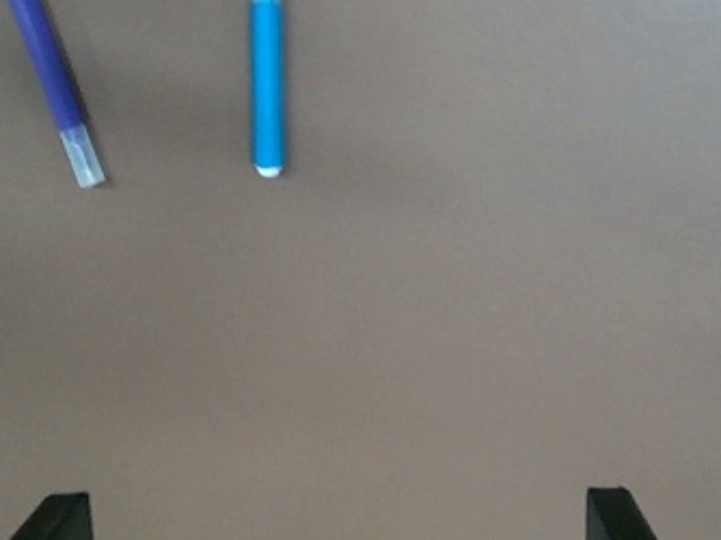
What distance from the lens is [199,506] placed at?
592 millimetres

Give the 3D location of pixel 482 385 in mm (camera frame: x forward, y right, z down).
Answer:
(531, 77, 72)

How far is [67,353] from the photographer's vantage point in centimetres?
55.7

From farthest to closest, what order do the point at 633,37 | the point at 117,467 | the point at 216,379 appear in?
the point at 117,467 → the point at 216,379 → the point at 633,37

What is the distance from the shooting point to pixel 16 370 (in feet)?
1.859

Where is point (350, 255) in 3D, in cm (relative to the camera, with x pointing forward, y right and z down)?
(50.8, -0.5, -0.9)

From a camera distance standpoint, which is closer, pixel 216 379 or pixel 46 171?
pixel 46 171

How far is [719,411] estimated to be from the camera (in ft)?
1.706

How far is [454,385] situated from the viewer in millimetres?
534

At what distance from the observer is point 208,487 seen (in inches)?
23.01

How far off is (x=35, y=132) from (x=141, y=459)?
0.751 ft

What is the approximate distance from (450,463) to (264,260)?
7.14 inches

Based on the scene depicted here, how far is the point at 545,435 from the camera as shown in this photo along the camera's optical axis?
0.540 meters

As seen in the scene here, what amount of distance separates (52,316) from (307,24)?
0.826ft

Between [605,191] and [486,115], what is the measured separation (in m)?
0.082

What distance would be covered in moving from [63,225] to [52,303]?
2.16 inches

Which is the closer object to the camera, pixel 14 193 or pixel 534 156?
pixel 534 156

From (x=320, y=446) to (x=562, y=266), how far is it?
0.199 m

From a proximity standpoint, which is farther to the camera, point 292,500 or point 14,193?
point 292,500

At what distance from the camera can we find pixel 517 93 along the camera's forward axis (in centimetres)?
45.9

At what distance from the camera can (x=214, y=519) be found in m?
0.594

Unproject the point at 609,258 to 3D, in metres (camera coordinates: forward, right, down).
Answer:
(0.490, 0.148, -0.007)

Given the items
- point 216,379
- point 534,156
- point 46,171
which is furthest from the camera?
point 216,379
